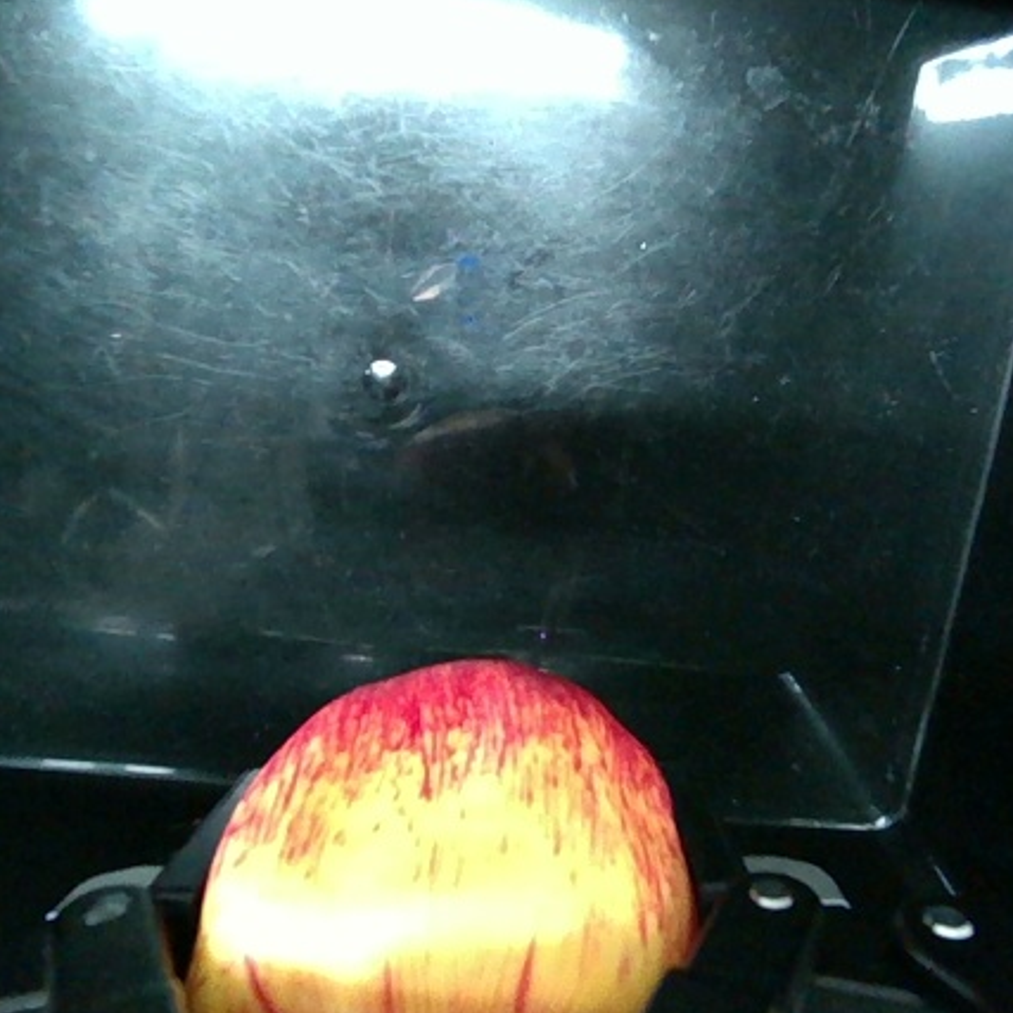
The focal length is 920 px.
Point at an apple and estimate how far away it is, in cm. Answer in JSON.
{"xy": [451, 841], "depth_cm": 10.2}
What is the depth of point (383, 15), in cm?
19.6
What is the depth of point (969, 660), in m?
0.231
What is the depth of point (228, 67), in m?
0.197
